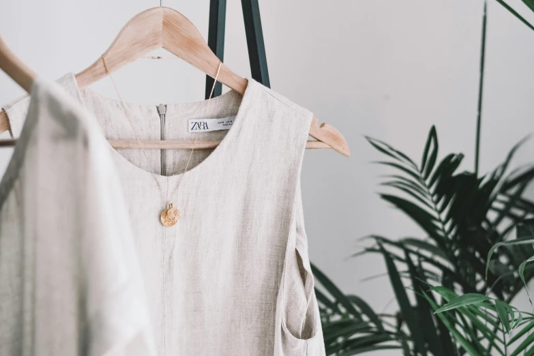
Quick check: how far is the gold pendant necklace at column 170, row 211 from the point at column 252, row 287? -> about 0.133 metres
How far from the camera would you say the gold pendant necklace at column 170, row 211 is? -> about 0.813 metres
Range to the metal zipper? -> about 0.883 metres
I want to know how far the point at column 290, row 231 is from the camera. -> about 0.826 metres
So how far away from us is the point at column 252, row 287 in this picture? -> about 0.840 metres
